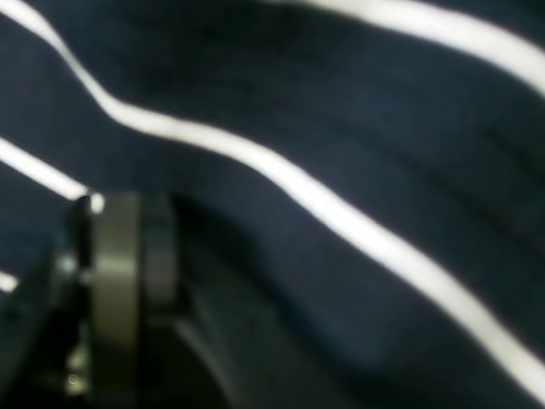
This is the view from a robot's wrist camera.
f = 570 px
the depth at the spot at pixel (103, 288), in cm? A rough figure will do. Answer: 9 cm
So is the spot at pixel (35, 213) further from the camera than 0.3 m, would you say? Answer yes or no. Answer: No
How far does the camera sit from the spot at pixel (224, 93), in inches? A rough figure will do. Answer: 4 in
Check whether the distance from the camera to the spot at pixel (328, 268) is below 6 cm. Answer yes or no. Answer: No
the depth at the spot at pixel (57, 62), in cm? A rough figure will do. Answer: 12 cm
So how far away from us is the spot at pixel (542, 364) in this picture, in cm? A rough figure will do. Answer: 10 cm
